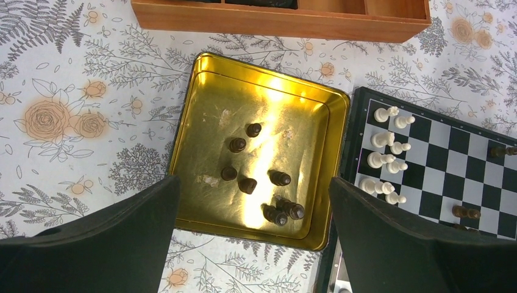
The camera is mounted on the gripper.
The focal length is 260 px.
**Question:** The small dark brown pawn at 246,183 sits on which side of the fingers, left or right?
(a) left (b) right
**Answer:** a

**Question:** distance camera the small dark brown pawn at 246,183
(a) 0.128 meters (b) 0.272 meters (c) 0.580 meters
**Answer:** b

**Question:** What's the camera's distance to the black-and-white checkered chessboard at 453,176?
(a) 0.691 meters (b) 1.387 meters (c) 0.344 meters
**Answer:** c

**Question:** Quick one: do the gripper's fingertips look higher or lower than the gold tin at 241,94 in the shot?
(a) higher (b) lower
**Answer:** b

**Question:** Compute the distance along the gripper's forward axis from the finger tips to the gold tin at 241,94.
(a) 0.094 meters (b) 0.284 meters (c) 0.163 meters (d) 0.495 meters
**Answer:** c

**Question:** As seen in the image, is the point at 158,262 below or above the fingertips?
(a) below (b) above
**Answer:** a

